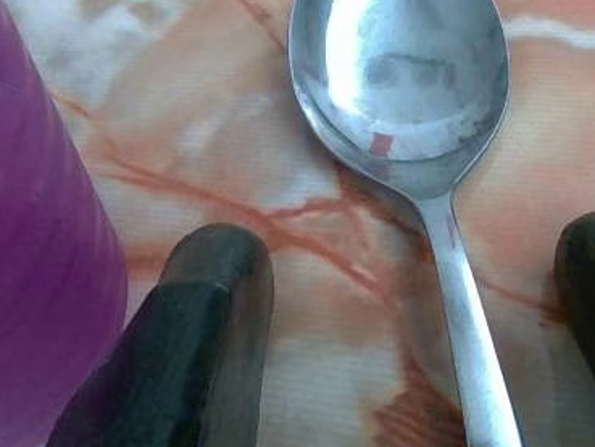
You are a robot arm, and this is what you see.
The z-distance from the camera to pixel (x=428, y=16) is 12 centimetres.
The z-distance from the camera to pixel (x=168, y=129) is 13 centimetres.
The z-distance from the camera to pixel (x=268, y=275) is 10 centimetres.
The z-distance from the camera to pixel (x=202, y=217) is 11 centimetres.
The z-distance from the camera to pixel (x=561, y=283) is 9 centimetres.
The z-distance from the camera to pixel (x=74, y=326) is 9 centimetres.
